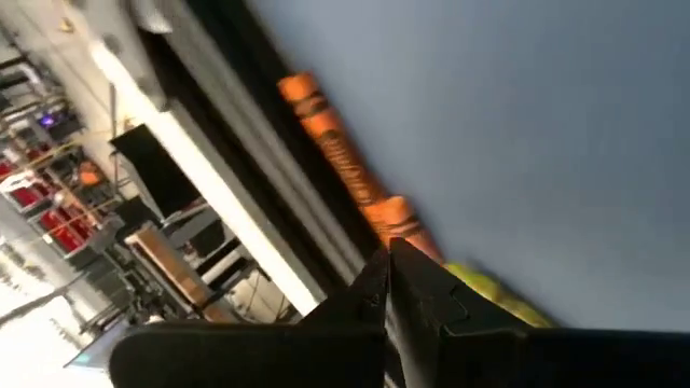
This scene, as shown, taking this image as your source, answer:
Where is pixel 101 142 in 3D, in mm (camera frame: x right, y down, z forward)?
(-2905, -649, 4079)

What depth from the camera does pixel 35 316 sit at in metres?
3.298

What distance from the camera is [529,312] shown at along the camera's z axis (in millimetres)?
106

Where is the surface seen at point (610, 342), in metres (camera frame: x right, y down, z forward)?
(0.025, 0.014, 0.033)

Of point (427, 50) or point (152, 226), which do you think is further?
point (152, 226)

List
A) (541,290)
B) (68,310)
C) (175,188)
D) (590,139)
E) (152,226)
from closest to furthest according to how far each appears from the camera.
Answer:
1. (590,139)
2. (541,290)
3. (152,226)
4. (175,188)
5. (68,310)

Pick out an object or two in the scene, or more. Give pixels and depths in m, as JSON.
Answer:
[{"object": "orange paper-wrapped crayon", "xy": [347, 162], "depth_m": 0.114}]

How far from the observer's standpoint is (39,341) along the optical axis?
3239 mm

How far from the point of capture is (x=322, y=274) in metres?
0.176

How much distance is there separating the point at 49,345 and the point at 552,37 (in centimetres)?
450.2

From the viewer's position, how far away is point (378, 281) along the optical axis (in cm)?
7.6

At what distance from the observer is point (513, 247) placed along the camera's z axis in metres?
0.098

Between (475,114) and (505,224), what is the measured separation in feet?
0.109

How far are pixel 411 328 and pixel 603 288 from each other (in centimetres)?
5.0

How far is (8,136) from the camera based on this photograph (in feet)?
12.547

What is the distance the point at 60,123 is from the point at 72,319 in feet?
7.442

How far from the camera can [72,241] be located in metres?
3.732

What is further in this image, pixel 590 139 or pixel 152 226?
pixel 152 226
